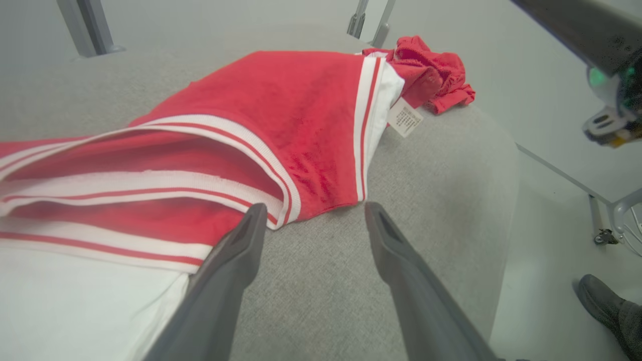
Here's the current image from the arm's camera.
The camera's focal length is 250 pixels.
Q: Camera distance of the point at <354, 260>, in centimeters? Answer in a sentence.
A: From where the picture was taken, the point at <354, 260> is about 17.6 cm away.
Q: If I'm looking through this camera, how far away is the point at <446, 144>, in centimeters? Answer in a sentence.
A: The camera is separated from the point at <446, 144> by 32.6 cm.
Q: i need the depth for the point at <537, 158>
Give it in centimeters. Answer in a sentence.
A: The z-distance from the camera to the point at <537, 158> is 90.0 cm.
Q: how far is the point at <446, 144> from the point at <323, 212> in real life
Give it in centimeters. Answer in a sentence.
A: A string stretched from the point at <323, 212> to the point at <446, 144> would measure 22.9 cm.
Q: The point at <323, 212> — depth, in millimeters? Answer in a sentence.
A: The depth of the point at <323, 212> is 187 mm.
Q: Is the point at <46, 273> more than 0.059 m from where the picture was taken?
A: Yes.
